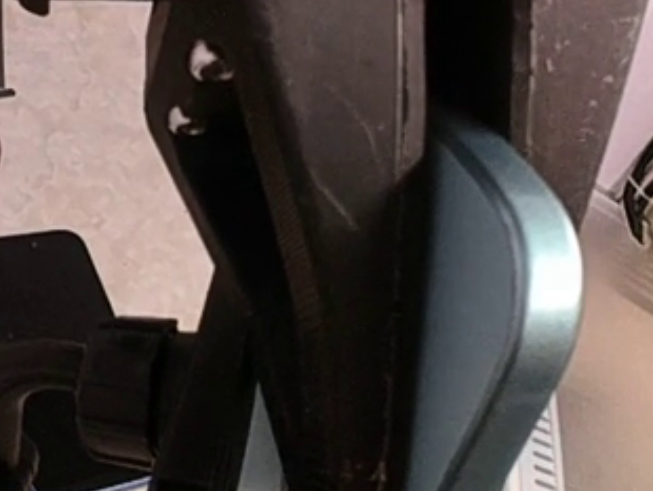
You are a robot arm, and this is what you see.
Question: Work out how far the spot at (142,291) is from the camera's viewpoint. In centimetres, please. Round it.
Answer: 40 centimetres.

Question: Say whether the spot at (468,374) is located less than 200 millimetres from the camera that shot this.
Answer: Yes.

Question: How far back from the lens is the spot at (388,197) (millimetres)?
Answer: 75 millimetres.

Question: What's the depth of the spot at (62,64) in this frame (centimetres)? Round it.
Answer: 50 centimetres.

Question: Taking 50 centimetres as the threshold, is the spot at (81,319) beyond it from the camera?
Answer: No.

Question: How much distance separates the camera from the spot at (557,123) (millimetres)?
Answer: 81 millimetres.

